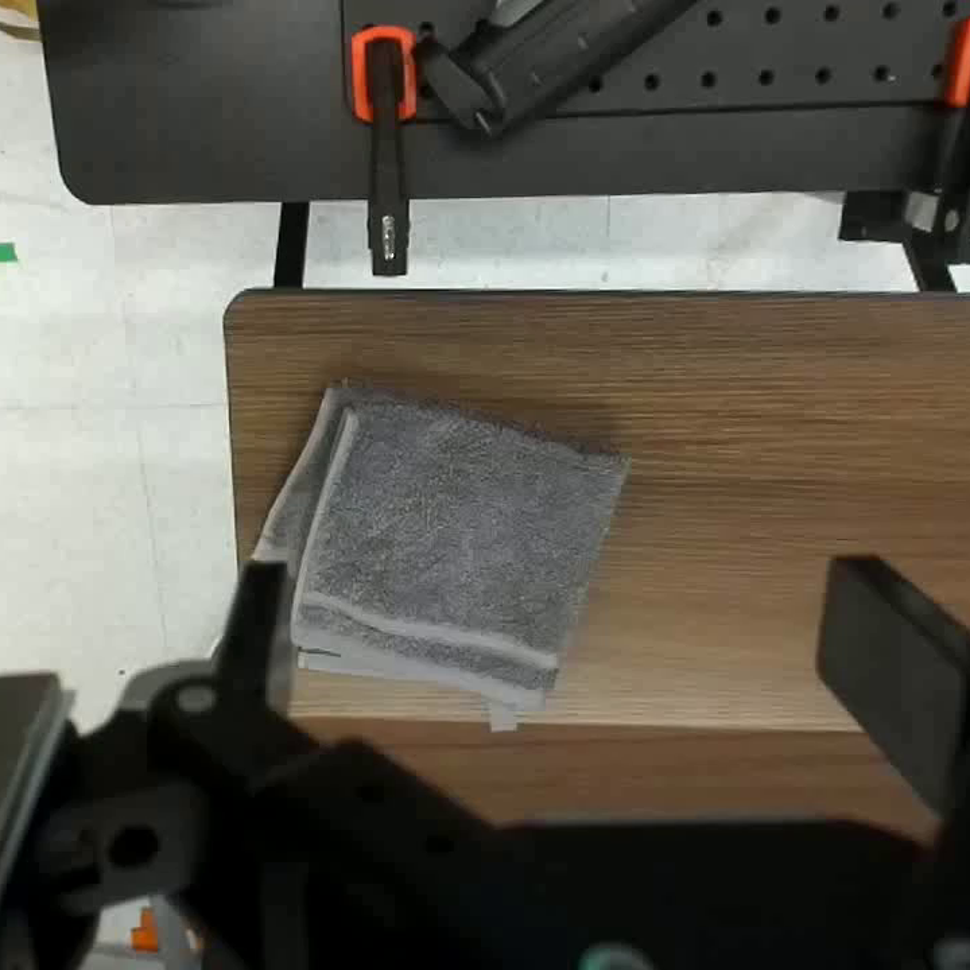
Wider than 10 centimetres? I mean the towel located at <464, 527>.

Yep

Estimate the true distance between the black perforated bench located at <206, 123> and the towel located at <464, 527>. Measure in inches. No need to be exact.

10 inches

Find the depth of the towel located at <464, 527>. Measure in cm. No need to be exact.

55 centimetres

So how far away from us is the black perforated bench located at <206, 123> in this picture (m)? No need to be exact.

0.48 metres

